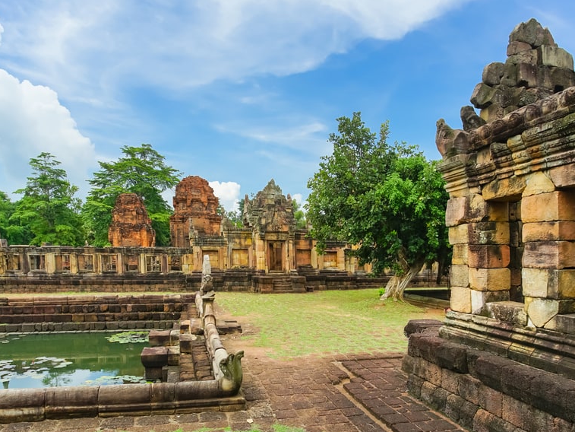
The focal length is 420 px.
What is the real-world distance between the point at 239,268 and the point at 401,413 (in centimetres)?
1671

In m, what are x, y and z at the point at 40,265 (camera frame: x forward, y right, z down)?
(20.79, -12.54, 2.50)

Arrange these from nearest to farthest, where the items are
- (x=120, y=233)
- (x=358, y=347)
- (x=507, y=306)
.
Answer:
1. (x=507, y=306)
2. (x=358, y=347)
3. (x=120, y=233)

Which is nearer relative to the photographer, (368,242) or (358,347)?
(358,347)

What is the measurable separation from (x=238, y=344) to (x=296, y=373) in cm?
244

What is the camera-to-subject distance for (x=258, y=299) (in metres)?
16.7

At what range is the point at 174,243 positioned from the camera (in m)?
36.1

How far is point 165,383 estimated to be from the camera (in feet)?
15.8

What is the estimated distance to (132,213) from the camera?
102 ft

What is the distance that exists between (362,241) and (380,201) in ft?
7.69

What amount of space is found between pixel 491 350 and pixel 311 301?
11.8m

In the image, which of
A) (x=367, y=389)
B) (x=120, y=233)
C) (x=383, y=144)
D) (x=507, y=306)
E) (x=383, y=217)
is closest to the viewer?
(x=507, y=306)

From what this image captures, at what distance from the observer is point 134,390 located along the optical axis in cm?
474

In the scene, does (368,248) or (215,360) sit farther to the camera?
(368,248)

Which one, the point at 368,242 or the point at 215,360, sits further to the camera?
the point at 368,242

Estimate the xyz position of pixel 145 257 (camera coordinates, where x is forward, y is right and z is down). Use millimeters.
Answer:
(21024, -7261, 2132)

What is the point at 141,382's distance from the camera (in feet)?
28.4

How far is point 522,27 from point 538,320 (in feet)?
11.2

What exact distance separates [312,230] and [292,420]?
1260cm

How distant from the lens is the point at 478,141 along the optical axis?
465 centimetres

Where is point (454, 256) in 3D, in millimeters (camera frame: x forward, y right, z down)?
(5114, 2047, 503)

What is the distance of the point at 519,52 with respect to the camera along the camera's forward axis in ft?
16.2

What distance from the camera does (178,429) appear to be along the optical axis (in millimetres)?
4287
